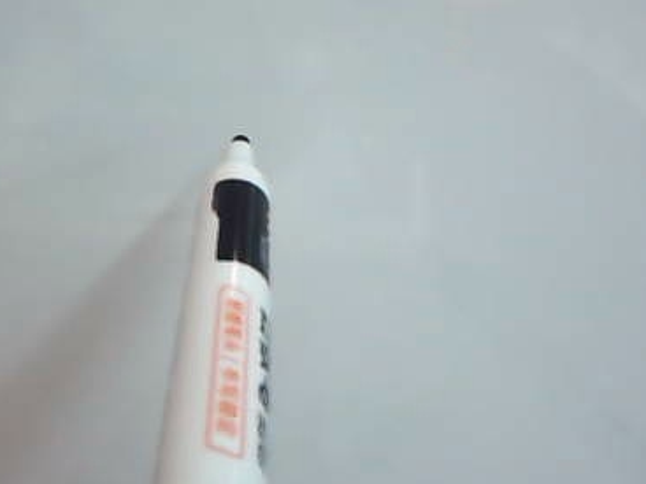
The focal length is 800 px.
Question: How far is the spot at pixel (323,411) from me, looking through this camera, in inches?
Answer: 10.9 inches.

Question: How far is the spot at pixel (394,300) from me, looking through this camera, in inches?
Answer: 10.4 inches.

Question: How far is the spot at pixel (553,393) from me, looking through this camera, in inches?
Answer: 10.5 inches.

Question: How far is the spot at pixel (631,481) from me, looking through this camera, in inches?
Answer: 10.9 inches.

